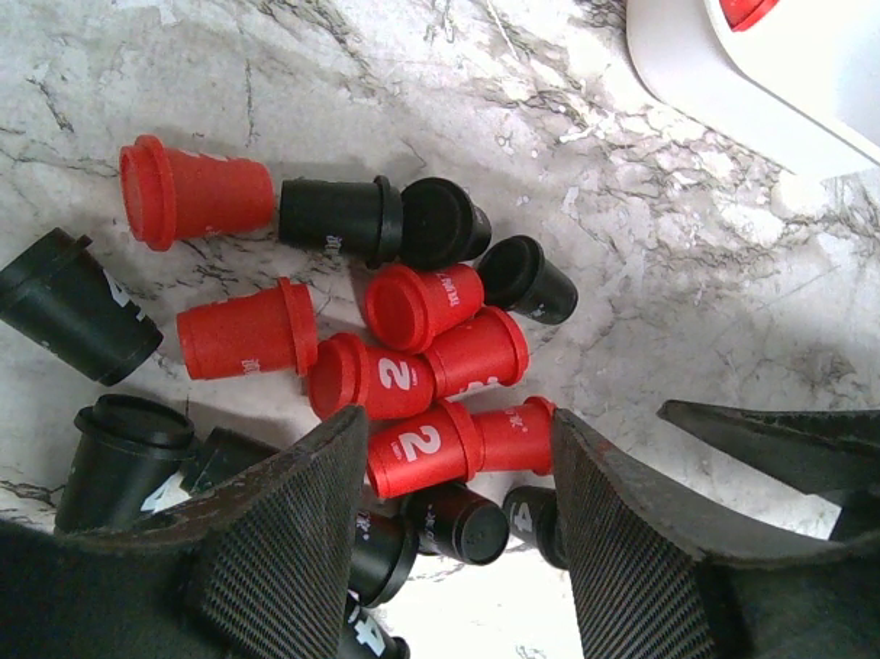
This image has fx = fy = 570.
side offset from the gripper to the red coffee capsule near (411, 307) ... Left: 1.4 centimetres.
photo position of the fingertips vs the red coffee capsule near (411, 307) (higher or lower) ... Lower.
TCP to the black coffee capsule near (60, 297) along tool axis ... 3.2 centimetres.
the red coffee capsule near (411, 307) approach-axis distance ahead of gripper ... 6.8 centimetres.
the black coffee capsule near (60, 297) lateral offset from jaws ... Left: 10.9 centimetres.
